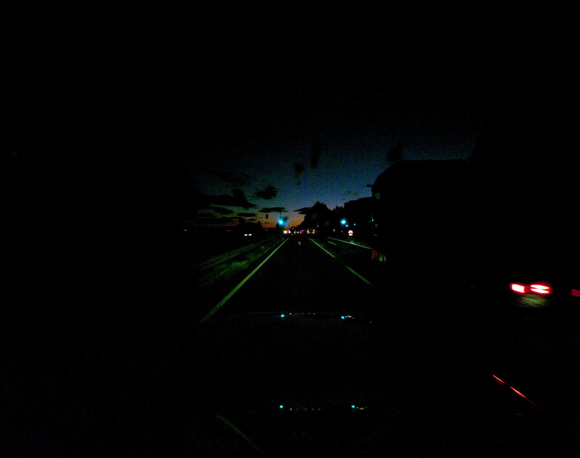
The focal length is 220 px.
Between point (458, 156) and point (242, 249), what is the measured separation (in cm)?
891

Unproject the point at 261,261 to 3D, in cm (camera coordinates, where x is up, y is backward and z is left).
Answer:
(-157, -1027, 152)

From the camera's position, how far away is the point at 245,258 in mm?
9762

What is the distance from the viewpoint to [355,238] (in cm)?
3108

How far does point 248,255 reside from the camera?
33.3 feet

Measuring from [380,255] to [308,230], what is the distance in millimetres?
56226

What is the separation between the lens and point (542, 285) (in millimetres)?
2508

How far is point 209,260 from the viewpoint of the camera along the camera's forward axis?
20.9 ft

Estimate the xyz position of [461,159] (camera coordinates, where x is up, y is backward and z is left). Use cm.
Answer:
(187, -598, -461)

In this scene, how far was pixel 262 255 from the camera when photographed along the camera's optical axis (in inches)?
482

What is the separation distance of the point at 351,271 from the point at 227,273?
13.8ft

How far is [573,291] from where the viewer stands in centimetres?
234

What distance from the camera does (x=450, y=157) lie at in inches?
236

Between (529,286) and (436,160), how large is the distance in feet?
14.1

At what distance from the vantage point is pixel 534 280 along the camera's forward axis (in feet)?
8.58

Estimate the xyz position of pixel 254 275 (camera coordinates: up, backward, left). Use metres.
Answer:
(-1.55, -7.12, 1.29)
